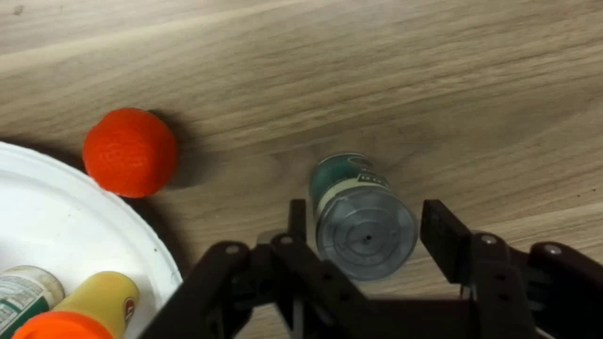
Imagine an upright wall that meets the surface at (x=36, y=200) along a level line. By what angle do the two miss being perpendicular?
About 9 deg
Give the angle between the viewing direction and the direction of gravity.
About 18 deg
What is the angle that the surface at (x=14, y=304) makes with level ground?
About 89 deg
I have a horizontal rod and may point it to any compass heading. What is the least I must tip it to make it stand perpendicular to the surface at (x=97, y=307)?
About 15 deg
